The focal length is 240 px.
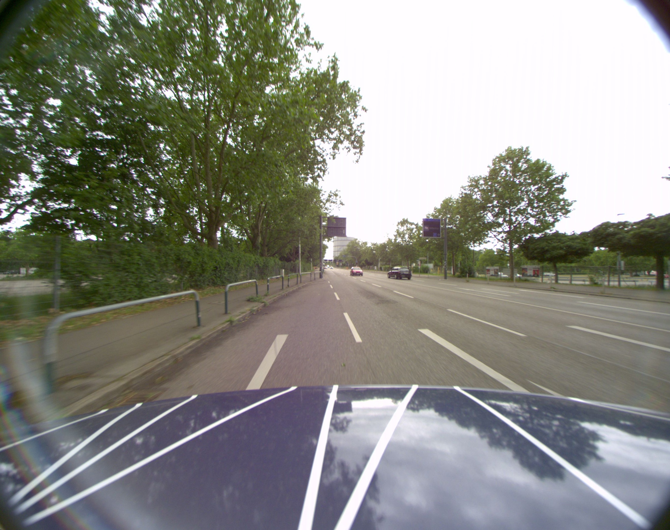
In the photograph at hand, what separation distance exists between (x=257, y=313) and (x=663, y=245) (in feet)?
70.4

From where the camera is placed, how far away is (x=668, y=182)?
36.1 feet

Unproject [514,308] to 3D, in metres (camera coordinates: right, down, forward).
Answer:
(6.41, 1.45, 8.44)

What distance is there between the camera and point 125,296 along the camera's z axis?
7966 millimetres

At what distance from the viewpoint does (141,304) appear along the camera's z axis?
8277mm

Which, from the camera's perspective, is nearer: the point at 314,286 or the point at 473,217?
the point at 314,286

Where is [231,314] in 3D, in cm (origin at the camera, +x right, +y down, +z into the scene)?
(-351, 155, 788)

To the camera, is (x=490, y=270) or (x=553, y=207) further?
(x=490, y=270)

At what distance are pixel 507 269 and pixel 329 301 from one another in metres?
24.9

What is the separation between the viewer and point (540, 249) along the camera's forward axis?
20676 millimetres

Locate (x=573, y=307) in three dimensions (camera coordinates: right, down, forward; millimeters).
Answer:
(8727, 1474, 8667)

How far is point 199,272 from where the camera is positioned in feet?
38.8

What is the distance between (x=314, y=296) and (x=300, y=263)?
23.1 meters

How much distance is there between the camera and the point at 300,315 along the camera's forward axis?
8175 mm

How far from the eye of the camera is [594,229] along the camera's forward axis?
1574cm

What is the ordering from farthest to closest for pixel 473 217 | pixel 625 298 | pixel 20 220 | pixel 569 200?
pixel 473 217 > pixel 569 200 > pixel 20 220 > pixel 625 298

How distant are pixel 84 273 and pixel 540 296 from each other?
60.6 feet

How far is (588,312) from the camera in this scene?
7.83 meters

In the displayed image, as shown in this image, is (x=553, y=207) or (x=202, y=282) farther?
(x=553, y=207)

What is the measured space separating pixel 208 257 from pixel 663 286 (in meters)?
27.3

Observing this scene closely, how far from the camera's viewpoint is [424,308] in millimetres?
8549

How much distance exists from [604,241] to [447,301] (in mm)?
14129

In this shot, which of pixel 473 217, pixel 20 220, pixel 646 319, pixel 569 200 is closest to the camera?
pixel 646 319
